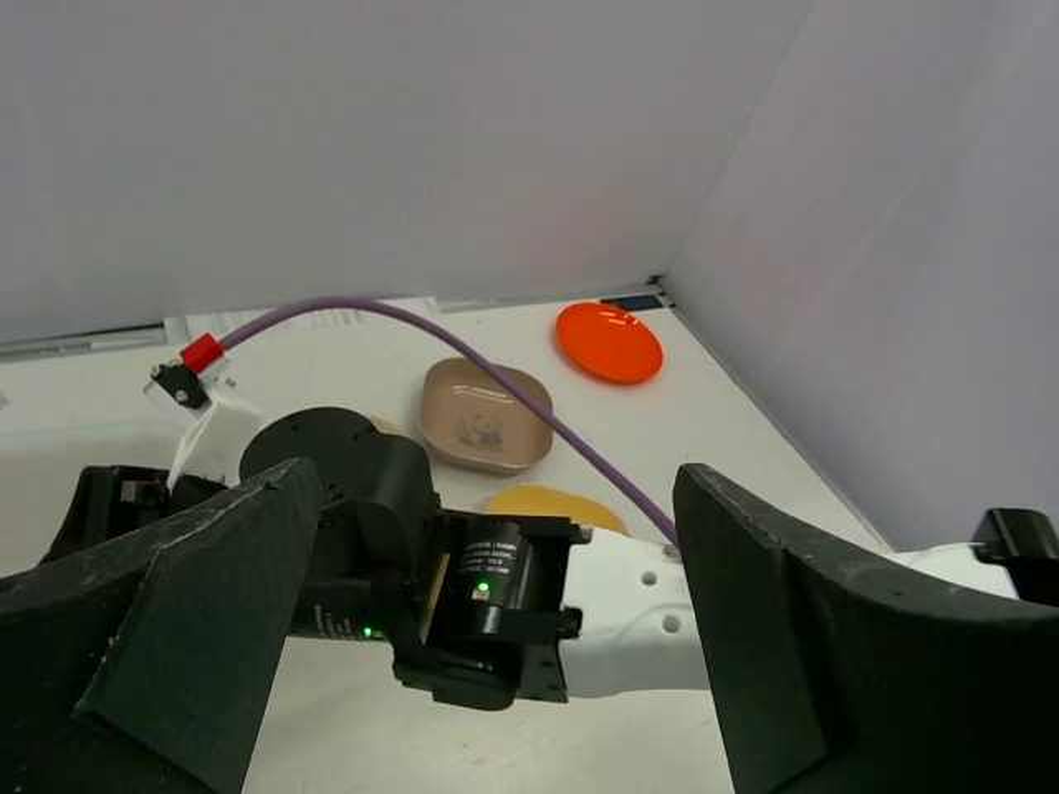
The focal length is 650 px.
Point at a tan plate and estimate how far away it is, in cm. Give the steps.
Pixel: (475, 425)
Endpoints: (425, 383), (523, 469)
Apparent span = sqrt((523 - 425)^2 + (469 - 383)^2) = 130 px
Physical span ≈ 14.2 cm
Depth = focal length * physical span / apparent span = 650 * 14.2 / 130 = 71.0 cm
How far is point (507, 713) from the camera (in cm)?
51.3
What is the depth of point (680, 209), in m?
0.960
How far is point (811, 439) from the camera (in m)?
0.876
